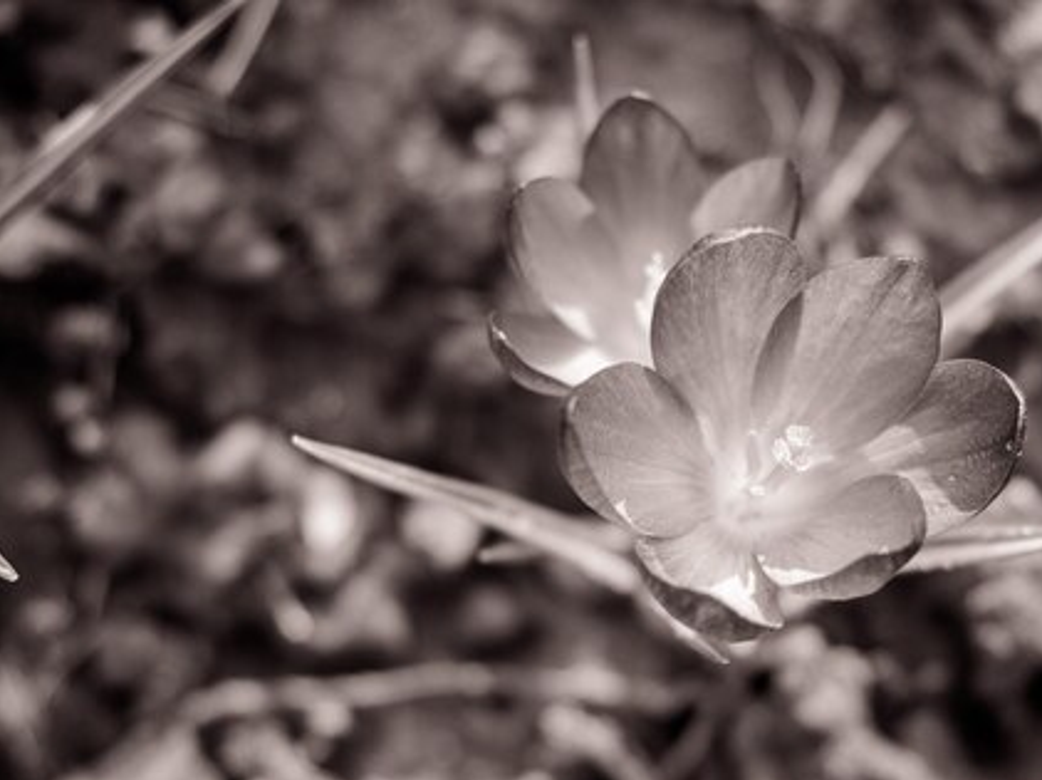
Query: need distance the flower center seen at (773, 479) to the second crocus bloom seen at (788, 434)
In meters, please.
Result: 0.006 meters
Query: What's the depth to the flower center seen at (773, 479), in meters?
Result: 0.176 meters
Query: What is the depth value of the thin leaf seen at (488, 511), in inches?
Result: 7.0 inches
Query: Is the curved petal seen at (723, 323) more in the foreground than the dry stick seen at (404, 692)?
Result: yes
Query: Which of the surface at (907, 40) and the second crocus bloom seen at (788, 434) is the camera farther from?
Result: the surface at (907, 40)
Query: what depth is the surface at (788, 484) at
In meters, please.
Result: 0.176 meters
